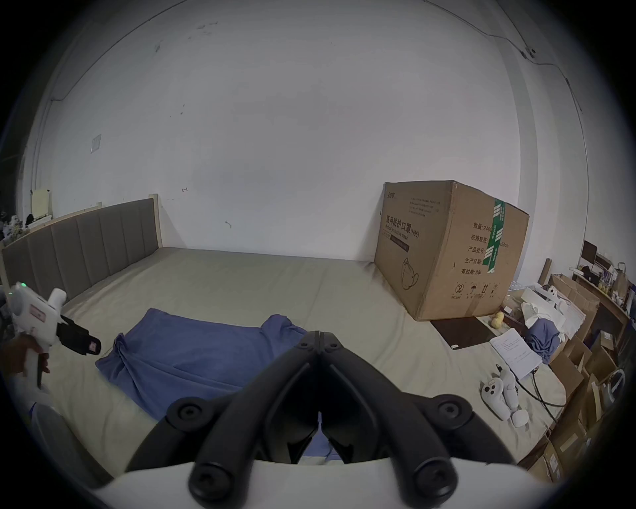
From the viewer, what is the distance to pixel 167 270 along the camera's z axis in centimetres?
75.4

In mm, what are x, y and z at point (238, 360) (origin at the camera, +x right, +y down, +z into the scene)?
(-192, 255, 385)

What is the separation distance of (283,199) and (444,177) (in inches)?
41.72

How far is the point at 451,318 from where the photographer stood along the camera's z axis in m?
0.605

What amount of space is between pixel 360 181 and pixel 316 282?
2.085 feet

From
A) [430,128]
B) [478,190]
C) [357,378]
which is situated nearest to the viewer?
[357,378]

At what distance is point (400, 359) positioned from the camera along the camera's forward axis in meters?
0.430

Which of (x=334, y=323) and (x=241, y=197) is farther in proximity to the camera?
(x=241, y=197)

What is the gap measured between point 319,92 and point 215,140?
0.681 metres

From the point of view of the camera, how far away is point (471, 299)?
0.577 m

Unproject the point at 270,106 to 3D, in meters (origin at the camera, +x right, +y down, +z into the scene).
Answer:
(-0.275, -0.862, 0.852)

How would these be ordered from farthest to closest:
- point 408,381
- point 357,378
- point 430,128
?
point 430,128 > point 408,381 > point 357,378

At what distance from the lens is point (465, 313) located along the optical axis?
0.602 meters

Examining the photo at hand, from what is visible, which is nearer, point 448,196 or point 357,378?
point 357,378

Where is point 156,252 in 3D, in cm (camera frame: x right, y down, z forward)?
(-108.3, -1.8, 96.0)

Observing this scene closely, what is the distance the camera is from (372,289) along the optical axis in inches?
31.76

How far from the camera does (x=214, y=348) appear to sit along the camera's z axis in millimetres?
402

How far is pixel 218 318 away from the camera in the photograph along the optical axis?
0.517 metres

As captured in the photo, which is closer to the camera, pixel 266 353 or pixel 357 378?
pixel 357 378

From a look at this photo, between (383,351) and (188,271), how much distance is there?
895 mm

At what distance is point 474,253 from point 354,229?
0.707m

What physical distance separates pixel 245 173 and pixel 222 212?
28.0 centimetres

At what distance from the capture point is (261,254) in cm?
110.4
